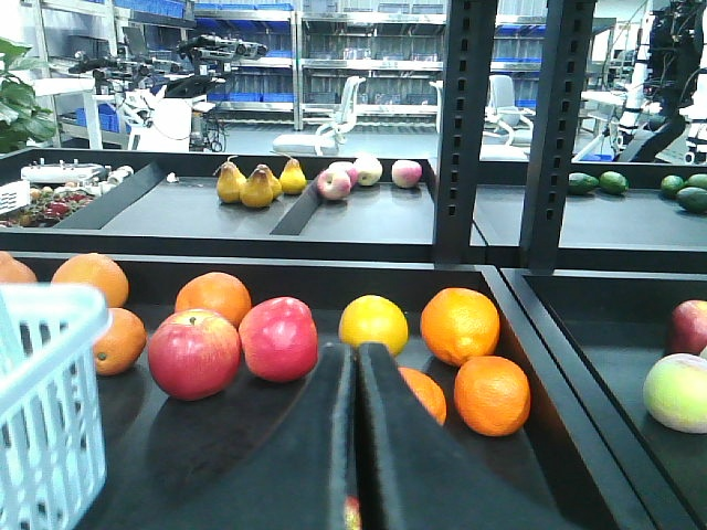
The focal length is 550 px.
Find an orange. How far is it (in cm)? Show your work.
Location: (460, 322)
Edge pixels: (423, 338), (496, 309)
Apparent size = √((496 - 423)² + (338 - 309)²) = 79 px
Physical size ≈ 9.4 cm
Distance = focal length · physical size / apparent size = 550 · 9.4 / 79 = 65.4 cm
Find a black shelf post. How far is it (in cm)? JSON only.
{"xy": [470, 17], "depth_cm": 69.4}
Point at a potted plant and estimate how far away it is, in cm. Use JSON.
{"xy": [25, 122], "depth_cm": 226.6}
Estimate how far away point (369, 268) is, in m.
0.795
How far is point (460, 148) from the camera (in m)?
0.761
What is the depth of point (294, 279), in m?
0.805
